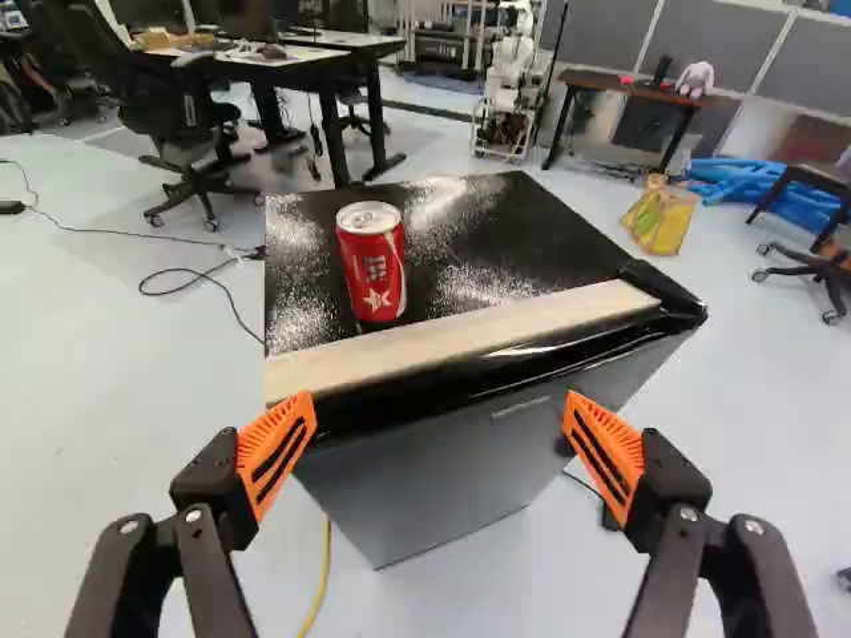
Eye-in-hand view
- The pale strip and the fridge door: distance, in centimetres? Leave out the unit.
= 17.9
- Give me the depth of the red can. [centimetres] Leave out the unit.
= 28.2
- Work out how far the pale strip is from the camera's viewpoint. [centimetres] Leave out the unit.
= 31.6
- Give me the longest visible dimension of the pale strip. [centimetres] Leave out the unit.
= 42.2
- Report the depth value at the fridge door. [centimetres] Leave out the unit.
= 39.6
